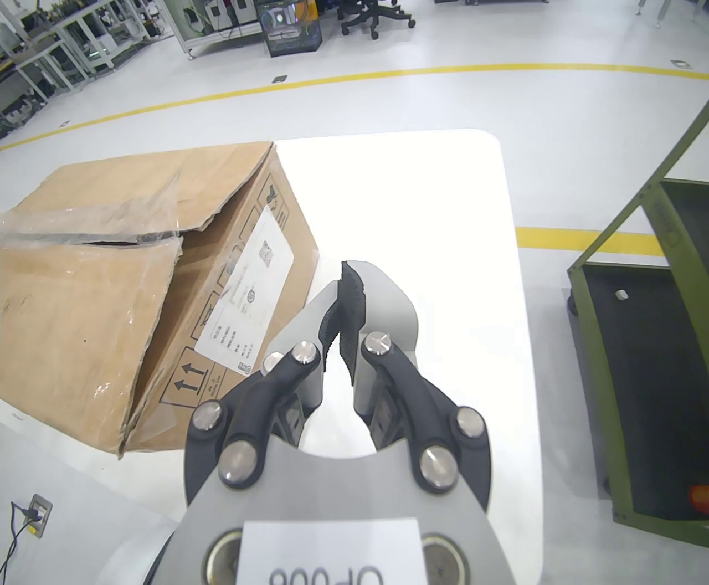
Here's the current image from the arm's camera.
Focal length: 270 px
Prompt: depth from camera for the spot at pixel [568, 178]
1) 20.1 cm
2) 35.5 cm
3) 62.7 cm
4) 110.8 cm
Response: 4

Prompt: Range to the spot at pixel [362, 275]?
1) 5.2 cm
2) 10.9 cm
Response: 2

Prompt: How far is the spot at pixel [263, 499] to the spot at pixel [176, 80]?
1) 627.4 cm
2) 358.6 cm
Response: 2

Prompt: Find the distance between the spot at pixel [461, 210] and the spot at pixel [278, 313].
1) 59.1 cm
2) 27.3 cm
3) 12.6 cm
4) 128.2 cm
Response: 2

